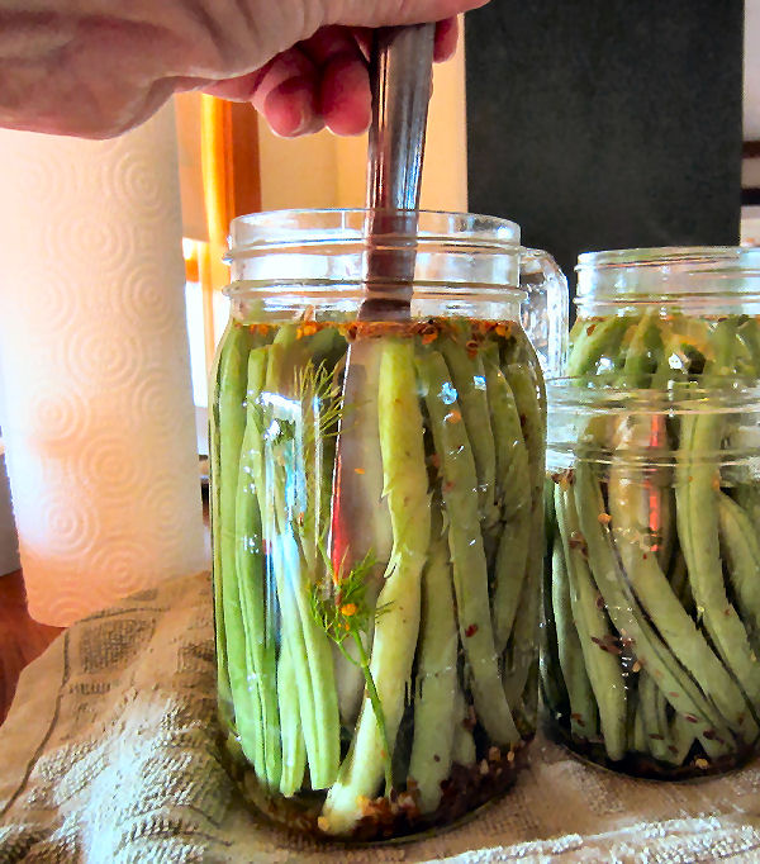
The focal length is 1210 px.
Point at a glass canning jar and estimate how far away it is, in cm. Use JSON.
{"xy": [378, 525], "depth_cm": 32.7}
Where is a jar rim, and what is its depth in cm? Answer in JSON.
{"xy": [352, 228], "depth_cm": 34.3}
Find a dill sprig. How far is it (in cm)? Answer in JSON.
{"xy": [354, 625], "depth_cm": 32.6}
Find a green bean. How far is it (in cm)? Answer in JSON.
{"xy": [393, 589], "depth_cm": 32.7}
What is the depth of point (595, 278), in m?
0.412
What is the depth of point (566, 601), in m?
0.381
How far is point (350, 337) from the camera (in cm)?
33.1
